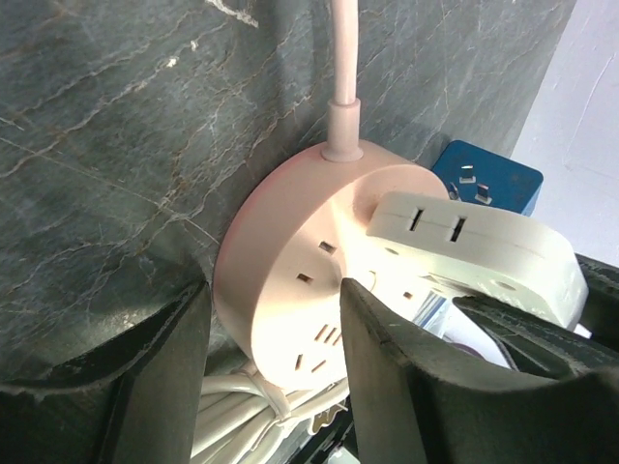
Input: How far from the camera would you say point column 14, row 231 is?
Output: approximately 8.6cm
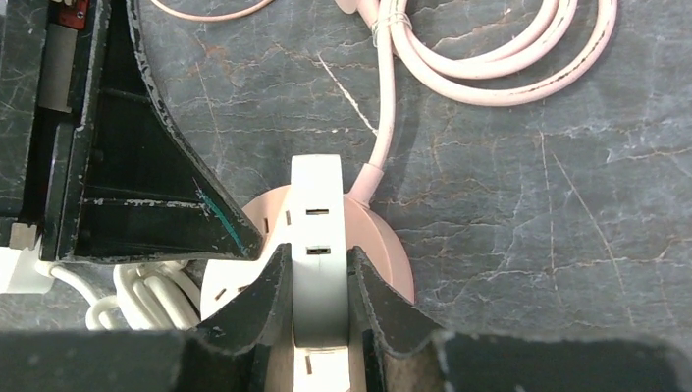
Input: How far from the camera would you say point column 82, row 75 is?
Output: approximately 13.6cm
